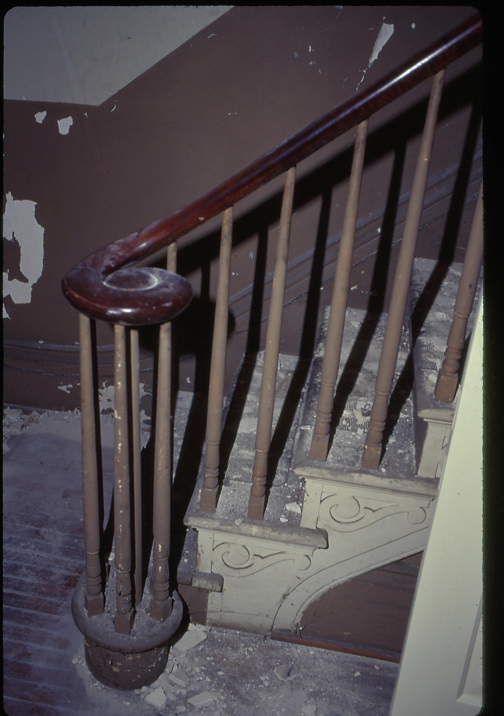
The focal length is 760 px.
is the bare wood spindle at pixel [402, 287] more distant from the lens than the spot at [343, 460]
No
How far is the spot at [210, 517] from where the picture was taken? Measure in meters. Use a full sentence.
The distance between the lens and the spot at [210, 517] is 1.853 m.
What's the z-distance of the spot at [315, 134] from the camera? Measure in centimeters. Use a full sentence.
Measured from the camera, the spot at [315, 134] is 146.1 cm away.
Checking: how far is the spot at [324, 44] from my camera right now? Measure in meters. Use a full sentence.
The depth of the spot at [324, 44] is 2.250 m.
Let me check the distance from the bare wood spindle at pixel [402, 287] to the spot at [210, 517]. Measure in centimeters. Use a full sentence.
Going straight from the bare wood spindle at pixel [402, 287] to the spot at [210, 517] covers 73.9 cm.
